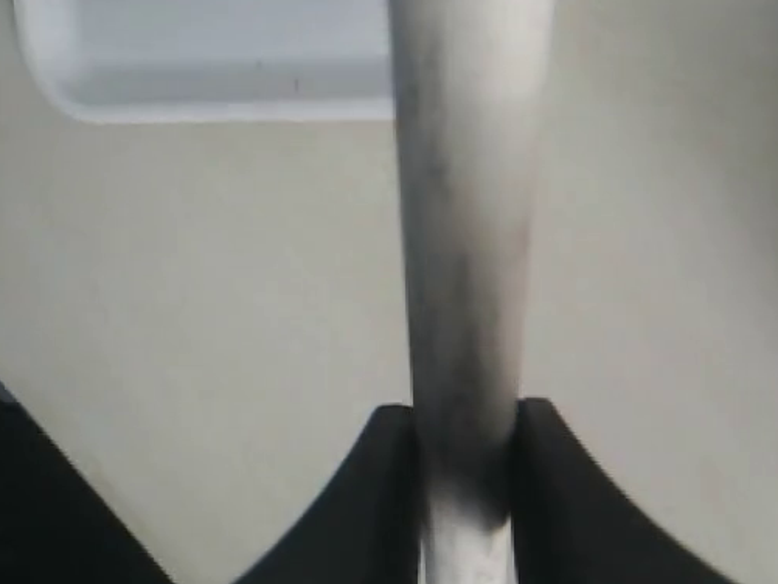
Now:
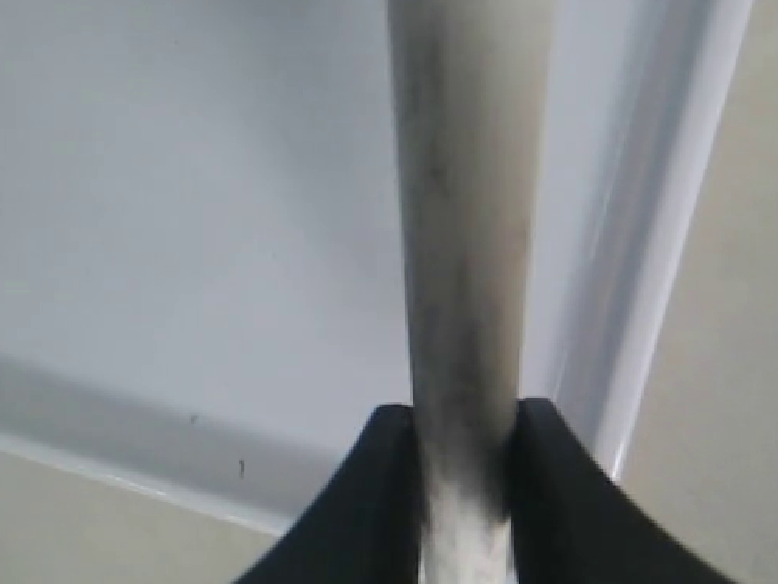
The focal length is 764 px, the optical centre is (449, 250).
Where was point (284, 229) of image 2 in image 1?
out of view
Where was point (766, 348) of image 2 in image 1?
out of view
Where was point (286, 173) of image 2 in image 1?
out of view
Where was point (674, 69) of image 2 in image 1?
out of view
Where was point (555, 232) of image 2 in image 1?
out of view
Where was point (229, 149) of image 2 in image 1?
out of view
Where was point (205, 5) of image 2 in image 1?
out of view
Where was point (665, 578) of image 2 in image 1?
on the gripper
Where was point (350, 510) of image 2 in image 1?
on the gripper
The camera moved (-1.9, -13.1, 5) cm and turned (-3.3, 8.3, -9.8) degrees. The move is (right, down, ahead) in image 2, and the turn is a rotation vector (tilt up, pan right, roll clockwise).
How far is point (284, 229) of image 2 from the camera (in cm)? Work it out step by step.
In image 1: out of view, so can't triangulate
Estimated depth ≈ 18.8 cm
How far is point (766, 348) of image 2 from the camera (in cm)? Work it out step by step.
In image 1: out of view, so can't triangulate
Estimated depth ≈ 17.3 cm
